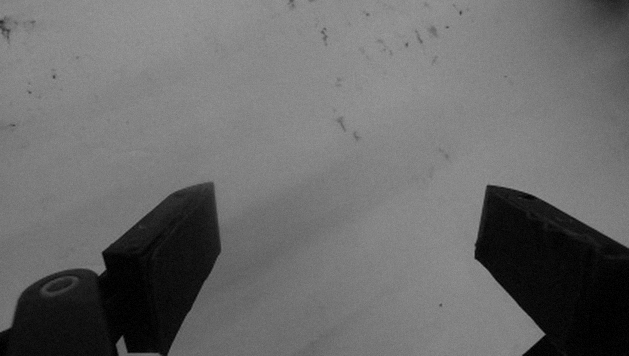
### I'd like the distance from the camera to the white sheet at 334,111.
158 millimetres

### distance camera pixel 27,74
126 millimetres

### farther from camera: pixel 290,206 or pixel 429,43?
pixel 429,43

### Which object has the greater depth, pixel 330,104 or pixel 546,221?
pixel 330,104

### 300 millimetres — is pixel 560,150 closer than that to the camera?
yep

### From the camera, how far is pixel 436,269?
168 millimetres

